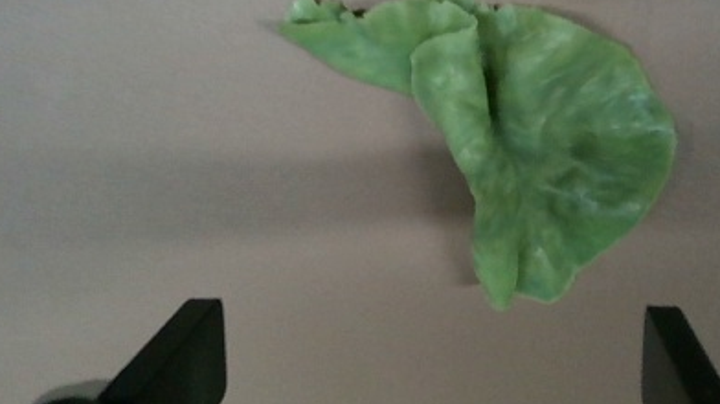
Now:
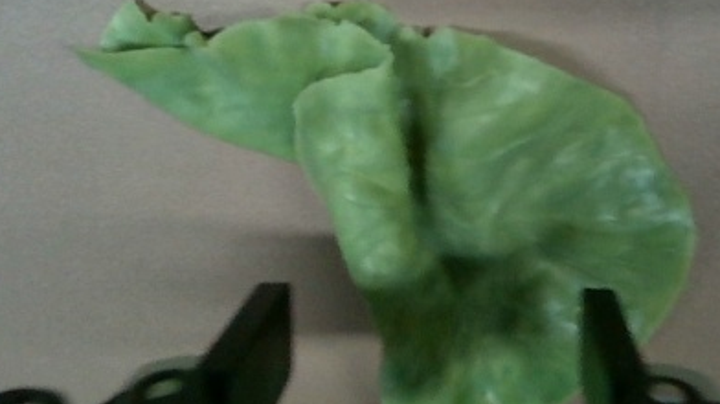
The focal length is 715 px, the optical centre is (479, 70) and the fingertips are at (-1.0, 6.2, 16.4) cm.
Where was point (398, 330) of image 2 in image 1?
[484, 199]
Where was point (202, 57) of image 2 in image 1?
[353, 27]
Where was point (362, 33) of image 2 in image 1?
[456, 8]
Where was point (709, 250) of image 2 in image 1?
[686, 150]
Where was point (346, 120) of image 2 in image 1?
[449, 62]
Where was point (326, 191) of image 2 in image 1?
[436, 108]
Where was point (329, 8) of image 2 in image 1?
out of view
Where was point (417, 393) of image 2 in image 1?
[497, 243]
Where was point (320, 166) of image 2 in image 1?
[433, 92]
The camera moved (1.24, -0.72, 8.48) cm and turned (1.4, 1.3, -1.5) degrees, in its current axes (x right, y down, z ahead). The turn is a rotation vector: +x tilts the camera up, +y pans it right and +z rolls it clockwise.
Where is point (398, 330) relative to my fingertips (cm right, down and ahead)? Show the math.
Match in image 1: (484, 199)
Lens distortion: small
Without the rotation = (484, 199) rotated by (-1.4, -1.3, 1.5) degrees = (464, 217)
Disparity in y = 217 - 330 = -113 px
Pixels from centre = 217 - 70 = 147 px
Depth = (focal length * move down - pixels from centre * move ahead) / disparity = (715 * (-0.72) - 147 * 8.48) / (-113) = (-514.8 - 1246.56) / (-113) = -1761.36 / (-113) = 15.6 cm
Right of the camera = (x - centre x) * depth / focal length = (398 - 479) * 15.6 / 715 = -1.8 cm
Down from the camera = (y - centre y) * depth / focal length = (330 - 70) * 15.6 / 715 = 5.7 cm
Offset = (right, down, depth) - fingertips = (-1.8, 5.7, 15.6) - (-1.0, 6.2, 16.4) = (-0.8, -0.5, -0.8) cm
Would the fingertips close on that exact spot? yes
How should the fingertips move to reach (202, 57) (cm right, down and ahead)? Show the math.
Match in image 1: (353, 27)
Lens distortion: small
Without the rotation = (353, 27) rotated by (-1.4, -1.3, 1.5) degrees = (337, 41)
Disparity in x = 337 - 202 = 135 px
Pixels from centre = 337 - 479 = -142 px
Depth = (focal length * move right - pixels from centre * move ahead) / disparity = (715 * 1.24 - (-142) * 8.48) / 135 = (886.6 - (-1204.16)) / 135 = 2090.76 / 135 = 15.5 cm
Right of the camera = (x - centre x) * depth / focal length = (202 - 479) * 15.5 / 715 = -6.0 cm
Down from the camera = (y - centre y) * depth / focal length = (57 - 70) * 15.5 / 715 = -0.3 cm
Offset = (right, down, depth) - fingertips = (-6.0, -0.3, 15.5) - (-1.0, 6.2, 16.4) = (-5.0, -6.5, -0.9) cm
Would the fingertips close on that exact spot? no
